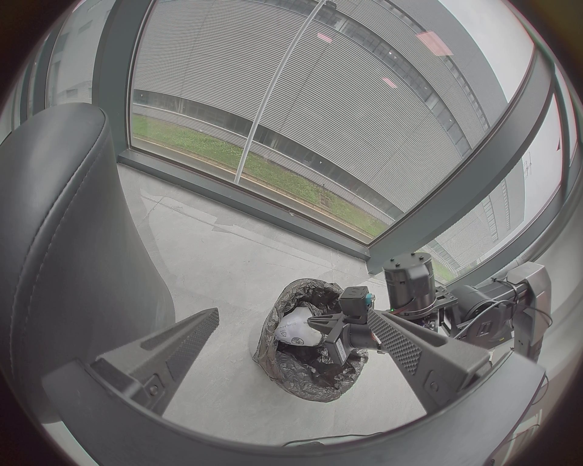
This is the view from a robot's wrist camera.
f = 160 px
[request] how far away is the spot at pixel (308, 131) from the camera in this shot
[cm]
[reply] 47.9 centimetres
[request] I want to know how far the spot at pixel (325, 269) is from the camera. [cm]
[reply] 68.9 centimetres
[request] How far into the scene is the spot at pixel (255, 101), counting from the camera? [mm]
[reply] 411 millimetres
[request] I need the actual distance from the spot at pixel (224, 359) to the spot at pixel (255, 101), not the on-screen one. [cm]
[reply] 76.9 centimetres
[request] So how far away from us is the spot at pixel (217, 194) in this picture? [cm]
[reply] 59.2 centimetres
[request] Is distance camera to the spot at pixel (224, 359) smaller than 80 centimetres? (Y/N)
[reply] Y
